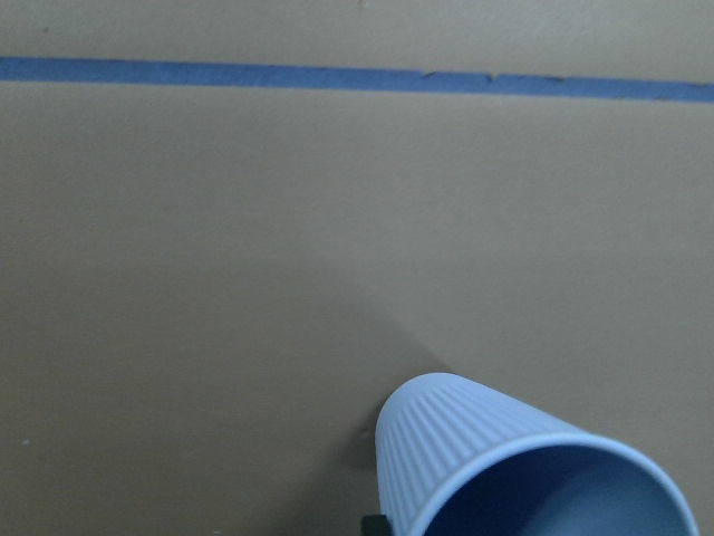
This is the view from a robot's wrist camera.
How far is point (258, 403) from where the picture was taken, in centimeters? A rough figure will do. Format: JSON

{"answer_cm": 23}

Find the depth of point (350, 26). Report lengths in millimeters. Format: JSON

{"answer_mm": 236}

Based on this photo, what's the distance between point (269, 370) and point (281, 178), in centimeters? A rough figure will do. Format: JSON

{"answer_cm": 9}

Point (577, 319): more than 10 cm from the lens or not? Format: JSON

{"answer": true}

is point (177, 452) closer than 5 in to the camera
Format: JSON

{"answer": false}

